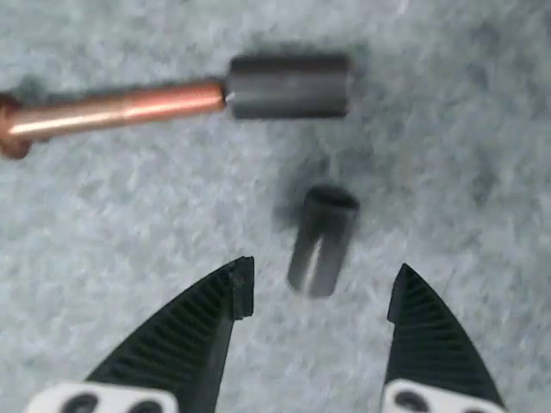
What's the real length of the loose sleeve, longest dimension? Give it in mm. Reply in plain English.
around 39 millimetres

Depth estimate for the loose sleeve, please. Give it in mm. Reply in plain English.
I'd estimate 127 millimetres.

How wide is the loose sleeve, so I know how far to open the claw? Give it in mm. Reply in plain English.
Probably around 18 millimetres.

